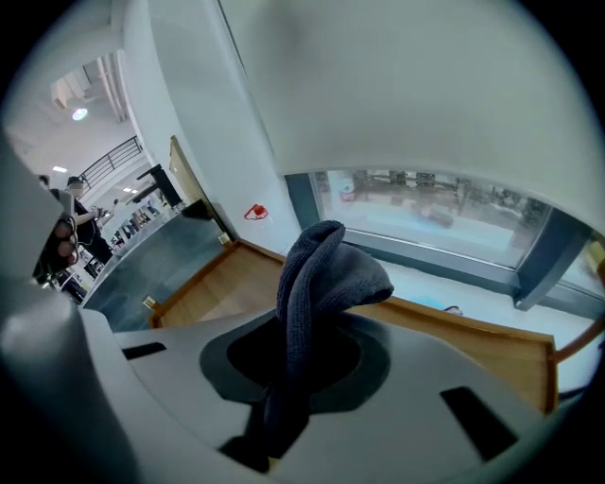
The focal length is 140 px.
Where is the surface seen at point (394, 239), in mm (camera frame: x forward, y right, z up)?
(502, 369, -10)

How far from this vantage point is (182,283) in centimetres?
30.4

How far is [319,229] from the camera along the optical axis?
0.094 metres

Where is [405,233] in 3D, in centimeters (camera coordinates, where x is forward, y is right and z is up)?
(49.7, 41.8, 1.6)

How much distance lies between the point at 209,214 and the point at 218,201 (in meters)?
0.044

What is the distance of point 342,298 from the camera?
71 millimetres

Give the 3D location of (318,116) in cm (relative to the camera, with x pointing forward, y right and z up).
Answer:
(25.9, 3.8, 26.5)

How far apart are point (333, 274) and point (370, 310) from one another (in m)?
0.130

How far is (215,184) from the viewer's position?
33.4cm

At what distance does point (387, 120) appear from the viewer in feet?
0.617

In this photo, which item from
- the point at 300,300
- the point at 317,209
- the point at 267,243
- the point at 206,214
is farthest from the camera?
the point at 317,209

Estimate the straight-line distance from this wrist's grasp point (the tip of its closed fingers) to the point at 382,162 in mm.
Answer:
295

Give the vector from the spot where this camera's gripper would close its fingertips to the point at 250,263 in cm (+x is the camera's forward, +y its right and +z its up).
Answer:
(18.3, -9.8, -0.3)

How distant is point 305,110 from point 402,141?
21.8 cm

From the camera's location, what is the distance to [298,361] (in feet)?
0.206

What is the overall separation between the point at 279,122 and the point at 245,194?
0.228 meters

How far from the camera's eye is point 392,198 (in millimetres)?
490

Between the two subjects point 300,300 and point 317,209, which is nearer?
point 300,300

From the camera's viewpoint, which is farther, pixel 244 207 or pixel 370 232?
pixel 370 232

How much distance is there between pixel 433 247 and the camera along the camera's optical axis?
410mm

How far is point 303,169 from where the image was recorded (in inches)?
14.89

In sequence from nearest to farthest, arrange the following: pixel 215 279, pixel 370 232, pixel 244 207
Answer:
pixel 215 279
pixel 244 207
pixel 370 232

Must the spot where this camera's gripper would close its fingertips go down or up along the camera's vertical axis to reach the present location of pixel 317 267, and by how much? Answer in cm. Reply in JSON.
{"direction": "up", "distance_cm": 3.6}

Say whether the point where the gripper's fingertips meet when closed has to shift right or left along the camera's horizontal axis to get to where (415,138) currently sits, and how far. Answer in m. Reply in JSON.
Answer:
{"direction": "right", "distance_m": 0.205}

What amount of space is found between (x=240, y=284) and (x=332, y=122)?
1.240 ft

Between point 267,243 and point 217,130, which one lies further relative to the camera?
point 267,243

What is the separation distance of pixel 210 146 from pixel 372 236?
2.085 ft
